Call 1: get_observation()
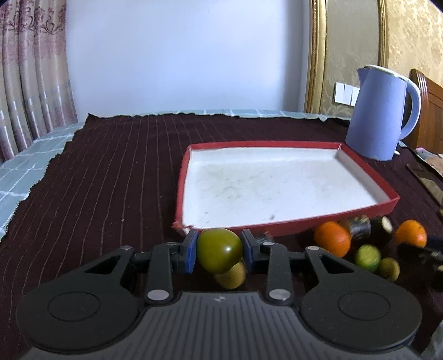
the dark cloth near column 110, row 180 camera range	32.2 centimetres.
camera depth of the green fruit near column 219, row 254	12.1 centimetres.
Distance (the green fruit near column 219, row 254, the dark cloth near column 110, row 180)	28.0 centimetres.
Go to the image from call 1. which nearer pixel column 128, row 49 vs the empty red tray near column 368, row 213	The empty red tray near column 368, row 213.
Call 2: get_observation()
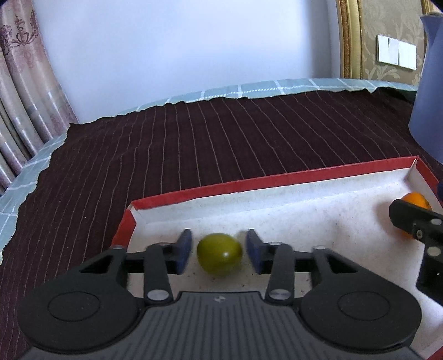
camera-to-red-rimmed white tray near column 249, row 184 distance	17.7 centimetres.
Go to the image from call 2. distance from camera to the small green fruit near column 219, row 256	13.7 centimetres.
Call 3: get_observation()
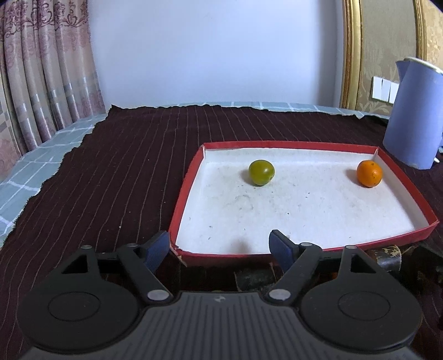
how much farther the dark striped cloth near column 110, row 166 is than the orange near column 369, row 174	10.4 centimetres.
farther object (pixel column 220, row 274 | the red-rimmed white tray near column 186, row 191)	The red-rimmed white tray near column 186, row 191.
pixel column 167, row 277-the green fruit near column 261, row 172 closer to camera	Pixel column 167, row 277.
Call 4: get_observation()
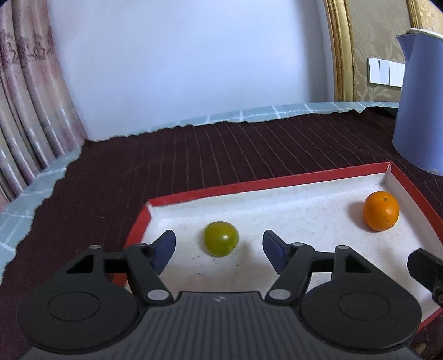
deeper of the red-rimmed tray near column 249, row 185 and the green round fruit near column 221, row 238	The red-rimmed tray.
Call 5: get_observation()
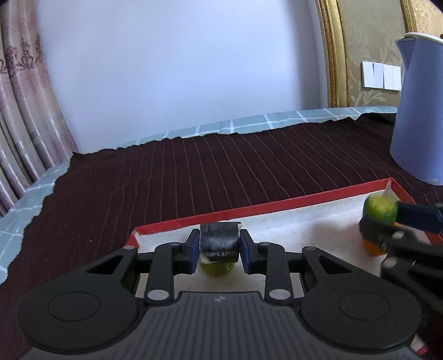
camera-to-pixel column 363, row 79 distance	49.2 centimetres.
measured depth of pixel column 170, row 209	28.5 centimetres.
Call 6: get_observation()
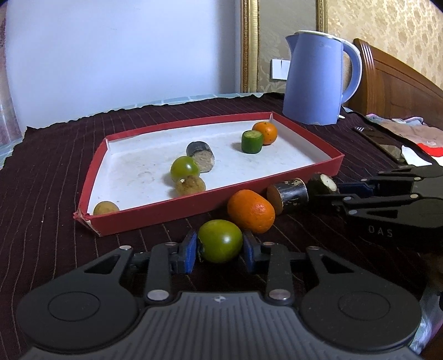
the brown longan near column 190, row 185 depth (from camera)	20.8 centimetres.
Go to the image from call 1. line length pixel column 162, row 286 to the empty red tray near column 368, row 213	27.2 centimetres.
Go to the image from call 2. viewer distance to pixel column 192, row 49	61.5 centimetres.
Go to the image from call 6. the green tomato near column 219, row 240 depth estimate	13.2 centimetres.
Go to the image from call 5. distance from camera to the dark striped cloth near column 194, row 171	35.2 centimetres.
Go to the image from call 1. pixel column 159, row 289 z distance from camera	6.2 centimetres.
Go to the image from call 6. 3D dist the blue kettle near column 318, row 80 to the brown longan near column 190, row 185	39.0 centimetres.
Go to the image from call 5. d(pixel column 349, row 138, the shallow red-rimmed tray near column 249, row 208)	29.1 centimetres.
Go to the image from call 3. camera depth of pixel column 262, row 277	14.3 centimetres.
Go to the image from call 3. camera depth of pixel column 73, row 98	83.3 centimetres.
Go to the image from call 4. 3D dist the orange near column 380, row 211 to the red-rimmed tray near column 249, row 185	14.5 centimetres.
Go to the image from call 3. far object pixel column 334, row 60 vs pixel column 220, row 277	Pixel column 334, row 60.
